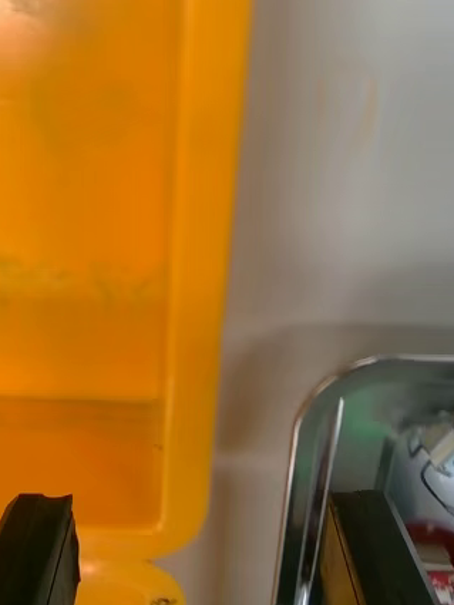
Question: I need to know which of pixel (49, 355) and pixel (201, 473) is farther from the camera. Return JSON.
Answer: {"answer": "pixel (49, 355)"}

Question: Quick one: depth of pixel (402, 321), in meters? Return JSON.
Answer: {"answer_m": 0.250}

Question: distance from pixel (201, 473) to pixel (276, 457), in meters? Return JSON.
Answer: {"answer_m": 0.097}

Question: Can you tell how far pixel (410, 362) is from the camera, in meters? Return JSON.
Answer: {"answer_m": 0.222}

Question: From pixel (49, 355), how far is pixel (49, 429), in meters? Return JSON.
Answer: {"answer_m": 0.032}

